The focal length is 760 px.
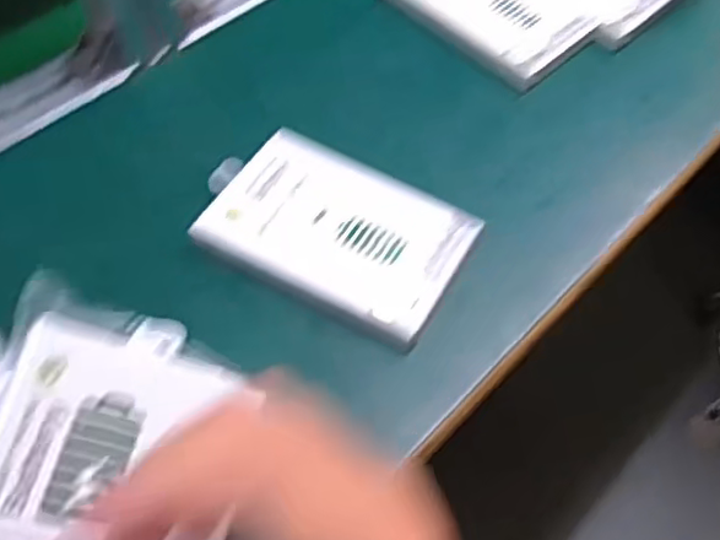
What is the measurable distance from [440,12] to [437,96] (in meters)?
0.067

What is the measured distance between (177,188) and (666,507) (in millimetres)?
894

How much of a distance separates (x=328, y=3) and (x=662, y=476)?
84.2cm

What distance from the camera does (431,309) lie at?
38.5 centimetres

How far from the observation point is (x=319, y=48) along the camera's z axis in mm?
495

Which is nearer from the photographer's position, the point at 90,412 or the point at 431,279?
the point at 90,412

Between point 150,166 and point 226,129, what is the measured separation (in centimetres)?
5.1

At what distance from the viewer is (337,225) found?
16.22 inches

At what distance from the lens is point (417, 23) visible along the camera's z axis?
0.503m

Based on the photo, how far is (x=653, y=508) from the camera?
103.8cm

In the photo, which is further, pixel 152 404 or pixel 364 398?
pixel 364 398

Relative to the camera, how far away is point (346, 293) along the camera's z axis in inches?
15.34

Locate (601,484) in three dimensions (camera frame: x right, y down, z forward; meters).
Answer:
(0.323, 0.285, 1.001)

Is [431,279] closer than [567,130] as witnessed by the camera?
Yes

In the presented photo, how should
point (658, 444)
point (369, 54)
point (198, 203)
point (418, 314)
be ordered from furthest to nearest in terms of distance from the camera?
point (658, 444) → point (369, 54) → point (198, 203) → point (418, 314)

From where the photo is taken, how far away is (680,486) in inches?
41.79

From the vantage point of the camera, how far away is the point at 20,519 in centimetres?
22.6

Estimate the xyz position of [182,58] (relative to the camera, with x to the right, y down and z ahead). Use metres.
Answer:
(-0.113, -0.136, 0.497)

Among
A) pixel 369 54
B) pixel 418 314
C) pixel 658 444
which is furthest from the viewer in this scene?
pixel 658 444

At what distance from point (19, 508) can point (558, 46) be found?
0.409 metres

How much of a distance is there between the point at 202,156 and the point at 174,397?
0.230 meters

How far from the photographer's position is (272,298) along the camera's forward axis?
40.7 centimetres

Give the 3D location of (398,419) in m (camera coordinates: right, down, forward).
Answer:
(0.020, 0.078, 0.402)
